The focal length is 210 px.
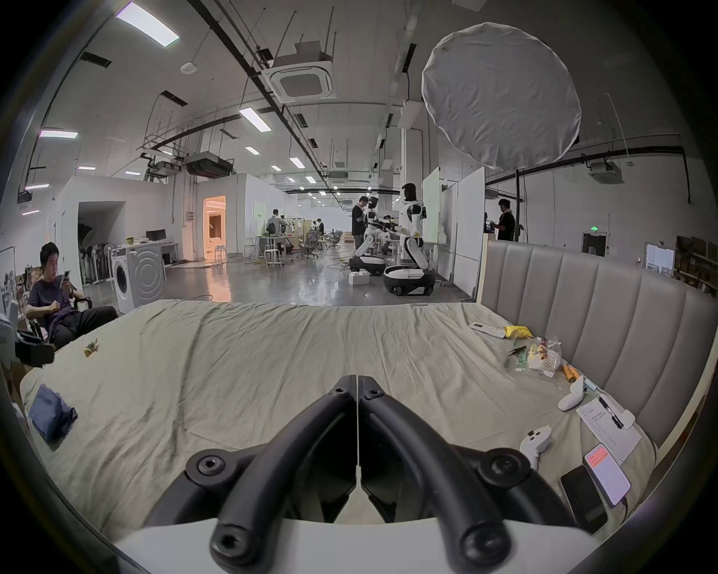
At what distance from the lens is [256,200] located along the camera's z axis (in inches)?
251.23

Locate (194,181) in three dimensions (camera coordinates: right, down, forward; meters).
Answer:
(-5.850, -3.770, 5.424)

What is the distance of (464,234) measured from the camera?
9.475 ft

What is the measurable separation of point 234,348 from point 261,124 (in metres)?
5.12

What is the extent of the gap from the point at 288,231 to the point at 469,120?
6443 millimetres

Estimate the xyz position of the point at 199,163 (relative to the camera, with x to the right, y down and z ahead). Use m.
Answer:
(-4.909, -3.811, 4.556)

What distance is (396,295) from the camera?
285.3 cm

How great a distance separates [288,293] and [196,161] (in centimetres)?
568.0

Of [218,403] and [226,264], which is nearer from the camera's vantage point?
[218,403]

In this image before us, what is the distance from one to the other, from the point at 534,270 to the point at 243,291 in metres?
3.64

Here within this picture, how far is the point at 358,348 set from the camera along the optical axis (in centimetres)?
63.2

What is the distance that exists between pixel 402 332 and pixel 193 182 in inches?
336.14

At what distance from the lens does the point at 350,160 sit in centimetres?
704.3

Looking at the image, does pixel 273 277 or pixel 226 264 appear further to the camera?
pixel 226 264

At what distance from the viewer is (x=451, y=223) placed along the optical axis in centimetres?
338.1

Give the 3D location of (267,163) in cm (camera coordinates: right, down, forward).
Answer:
(-334.7, -453.8, 643.1)

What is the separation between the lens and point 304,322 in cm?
80.4

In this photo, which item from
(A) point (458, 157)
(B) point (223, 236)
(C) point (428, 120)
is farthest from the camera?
(B) point (223, 236)

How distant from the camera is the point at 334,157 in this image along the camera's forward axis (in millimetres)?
6956

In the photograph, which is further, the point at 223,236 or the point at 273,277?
the point at 223,236

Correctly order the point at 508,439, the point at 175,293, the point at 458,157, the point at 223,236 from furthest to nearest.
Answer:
the point at 223,236 → the point at 458,157 → the point at 175,293 → the point at 508,439

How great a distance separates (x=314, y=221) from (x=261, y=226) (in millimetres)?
1922

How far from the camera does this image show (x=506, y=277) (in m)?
0.80
